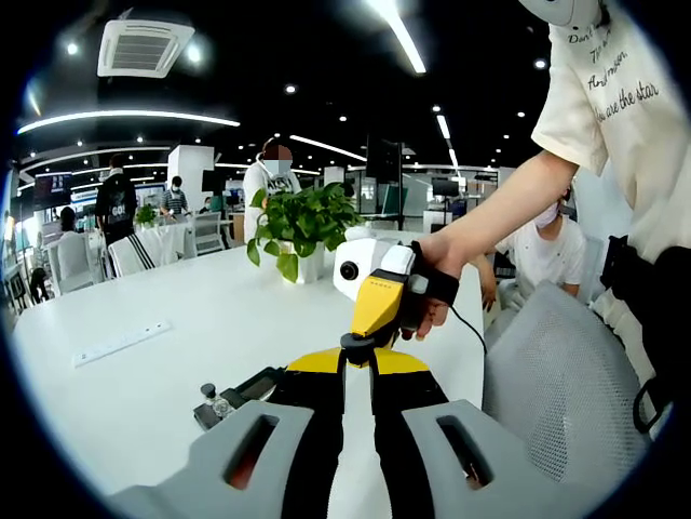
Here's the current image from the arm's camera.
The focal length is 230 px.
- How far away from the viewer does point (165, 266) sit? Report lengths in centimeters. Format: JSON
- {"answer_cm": 74}
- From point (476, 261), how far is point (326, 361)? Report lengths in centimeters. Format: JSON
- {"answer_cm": 87}
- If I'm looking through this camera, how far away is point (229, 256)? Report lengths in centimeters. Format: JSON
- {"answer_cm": 93}
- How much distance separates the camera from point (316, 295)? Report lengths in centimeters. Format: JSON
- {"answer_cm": 57}
